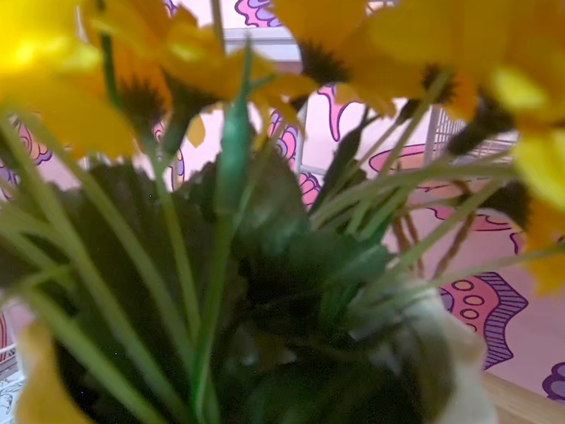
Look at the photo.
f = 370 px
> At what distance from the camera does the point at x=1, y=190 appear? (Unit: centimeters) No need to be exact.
6
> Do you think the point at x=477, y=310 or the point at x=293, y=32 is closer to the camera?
point at x=293, y=32
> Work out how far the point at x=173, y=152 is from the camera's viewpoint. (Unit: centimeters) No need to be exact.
8
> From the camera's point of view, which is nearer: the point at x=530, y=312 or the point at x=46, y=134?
point at x=46, y=134
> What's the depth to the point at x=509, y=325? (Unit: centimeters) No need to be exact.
37
